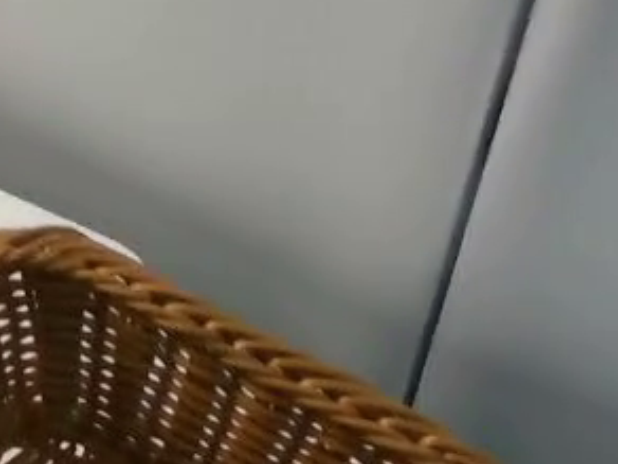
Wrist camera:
(1) Is the camera closer to the spot at column 580, row 15 than to the spot at column 432, row 335? True or false?
Solution: true
(2) Relative to the camera, is the spot at column 428, row 115 farther off than the spot at column 293, row 248? True or false?
Solution: false
(3) Which is at less depth: the spot at column 610, row 335 or the spot at column 1, row 111?
Solution: the spot at column 610, row 335
